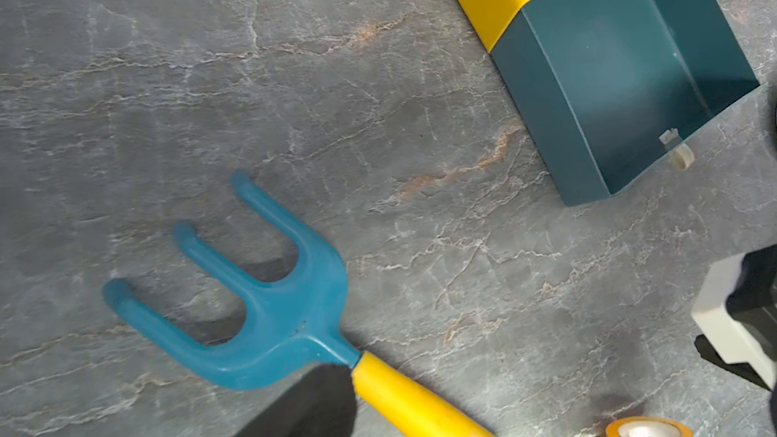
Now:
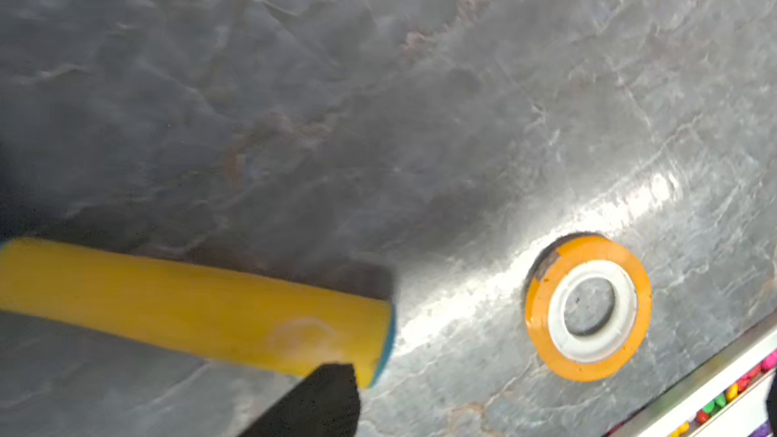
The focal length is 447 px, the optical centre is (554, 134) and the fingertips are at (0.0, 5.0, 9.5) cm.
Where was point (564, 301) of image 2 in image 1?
out of view
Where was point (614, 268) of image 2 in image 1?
out of view
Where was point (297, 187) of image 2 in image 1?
[472, 357]
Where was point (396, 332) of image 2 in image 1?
out of view
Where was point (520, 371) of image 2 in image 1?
out of view
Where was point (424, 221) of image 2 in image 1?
[528, 397]
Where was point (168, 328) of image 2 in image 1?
[415, 422]
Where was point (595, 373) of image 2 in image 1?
out of view
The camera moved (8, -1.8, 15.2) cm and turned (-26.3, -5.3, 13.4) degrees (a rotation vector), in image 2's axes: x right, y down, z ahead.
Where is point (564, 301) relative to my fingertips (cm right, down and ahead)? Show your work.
Same point in image 1: out of view, so can't triangulate
Depth by eye ≈ 17.9 cm
Right of the camera ≈ 0.4 cm
Down from the camera ≈ 6.3 cm
Offset = (right, down, depth) - fingertips = (0.4, 6.3, 17.9) - (0.0, 5.0, 9.5) = (0.4, 1.3, 8.4) cm
Would the fingertips close on that exact spot? no
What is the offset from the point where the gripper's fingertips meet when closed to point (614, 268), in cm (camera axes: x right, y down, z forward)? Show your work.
Same point in image 1: out of view, so can't triangulate
Depth by eye ≈ 18.6 cm
Right of the camera ≈ 2.5 cm
Down from the camera ≈ 5.2 cm
Offset = (right, down, depth) - fingertips = (2.5, 5.2, 18.6) - (0.0, 5.0, 9.5) = (2.5, 0.2, 9.1) cm
Would the fingertips close on that exact spot? no
